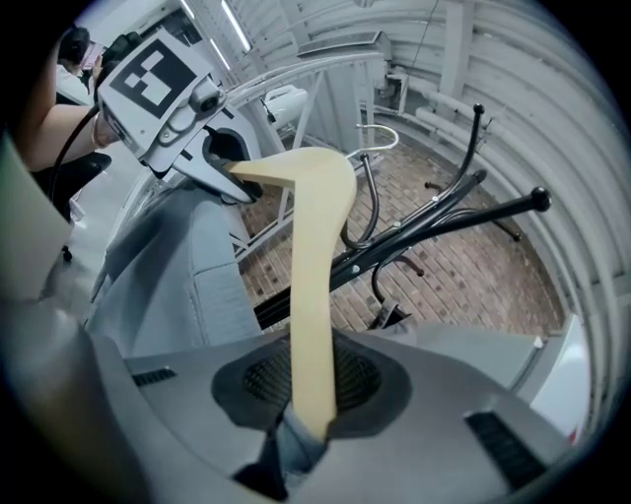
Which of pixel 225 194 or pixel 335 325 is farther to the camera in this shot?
pixel 335 325

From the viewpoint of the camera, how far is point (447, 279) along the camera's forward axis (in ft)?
1.935

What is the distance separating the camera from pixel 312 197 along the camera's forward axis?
10.8cm

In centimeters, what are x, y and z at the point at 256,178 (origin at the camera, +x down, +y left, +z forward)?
(-7.1, 5.7, 12.9)

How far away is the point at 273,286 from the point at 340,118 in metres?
1.022

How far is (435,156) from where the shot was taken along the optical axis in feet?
2.724

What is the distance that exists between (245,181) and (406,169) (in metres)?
1.085

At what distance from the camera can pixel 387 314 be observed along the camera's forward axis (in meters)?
0.190

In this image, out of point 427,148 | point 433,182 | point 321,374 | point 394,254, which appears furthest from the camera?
point 427,148

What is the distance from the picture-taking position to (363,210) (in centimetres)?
82.1

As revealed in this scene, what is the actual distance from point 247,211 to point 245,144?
1007 millimetres

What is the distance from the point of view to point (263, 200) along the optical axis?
102.3cm

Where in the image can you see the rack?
(444,221)

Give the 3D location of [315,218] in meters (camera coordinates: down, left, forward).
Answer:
(-0.024, 0.001, 0.103)

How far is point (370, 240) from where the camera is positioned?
0.228m

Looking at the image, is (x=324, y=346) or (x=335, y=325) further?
(x=335, y=325)

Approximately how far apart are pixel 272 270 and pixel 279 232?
236mm

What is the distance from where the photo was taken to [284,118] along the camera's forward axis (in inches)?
20.88
